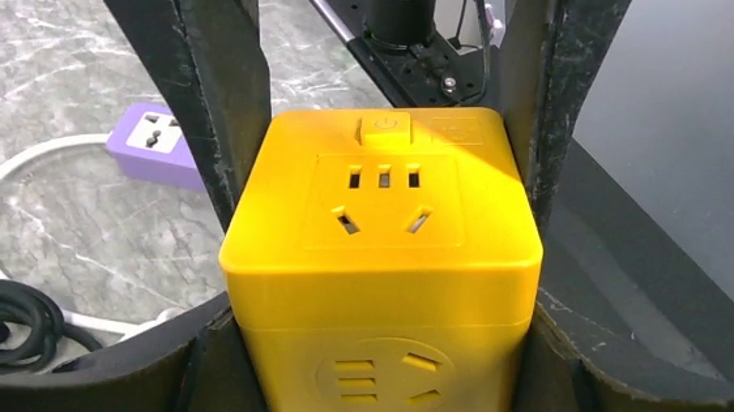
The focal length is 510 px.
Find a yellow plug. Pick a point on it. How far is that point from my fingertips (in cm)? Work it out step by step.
Where the fingertips would meet: at (395, 275), depth ~ 14.9 cm
Yellow plug: at (382, 253), depth ~ 9.2 cm
Ahead = object depth - fingertip depth = 9.2 - 14.9 = -5.7 cm
Right of the fingertips ~ 0.0 cm
Down from the fingertips ~ -1.1 cm
Total distance = sqrt(ahead**2 + right**2 + down**2) = sqrt((-5.7)**2 + 0.0**2 + (-1.1)**2) = 5.8 cm
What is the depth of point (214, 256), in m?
0.358
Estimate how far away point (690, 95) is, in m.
0.491
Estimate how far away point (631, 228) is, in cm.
39.9
